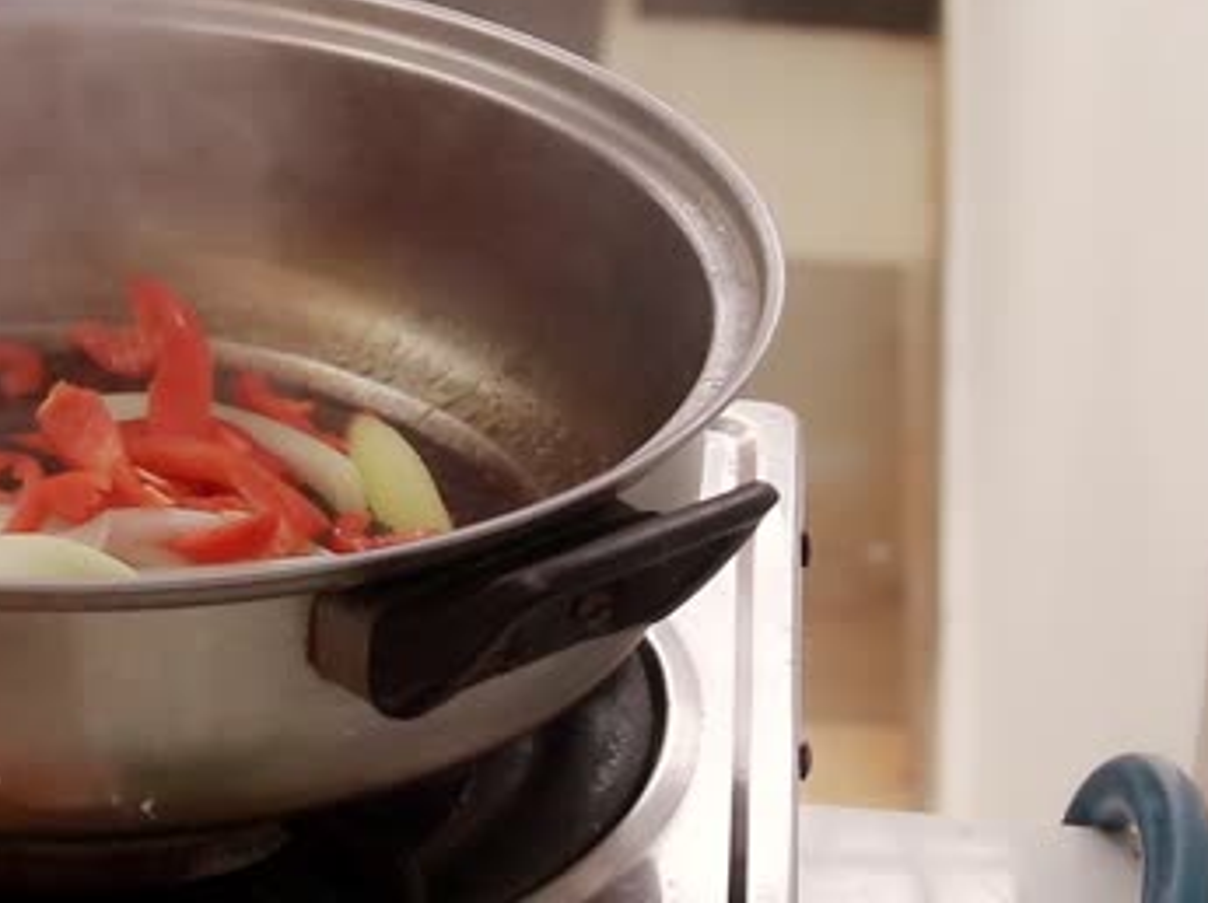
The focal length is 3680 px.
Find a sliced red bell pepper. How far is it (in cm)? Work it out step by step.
Pixel: (236, 481)
Endpoints: (127, 439), (327, 526)
Span in pixels = sqrt((327 - 127)^2 + (526 - 439)^2) = 218 px
Real span ≈ 5.2 cm
Distance from the camera = focal length * real span / span in pixels = 3680 * 5.2 / 218 = 87.8 cm
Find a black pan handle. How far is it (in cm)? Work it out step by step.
Pixel: (526, 600)
Endpoints: (320, 670), (779, 495)
Span in pixels = sqrt((779 - 320)^2 + (670 - 495)^2) = 491 px
Real span ≈ 9.5 cm
Distance from the camera = focal length * real span / span in pixels = 3680 * 9.5 / 491 = 71.2 cm
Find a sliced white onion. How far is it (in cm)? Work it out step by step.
Pixel: (281, 446)
Endpoints: (110, 393), (362, 484)
Span in pixels = sqrt((362 - 110)^2 + (484 - 393)^2) = 268 px
Real span ≈ 6.7 cm
Distance from the camera = focal length * real span / span in pixels = 3680 * 6.7 / 268 = 92.0 cm
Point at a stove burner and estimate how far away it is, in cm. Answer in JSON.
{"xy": [71, 859], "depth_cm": 77.0}
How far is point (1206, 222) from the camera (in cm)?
109.9
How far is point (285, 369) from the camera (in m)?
0.987
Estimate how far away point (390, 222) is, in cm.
97.6
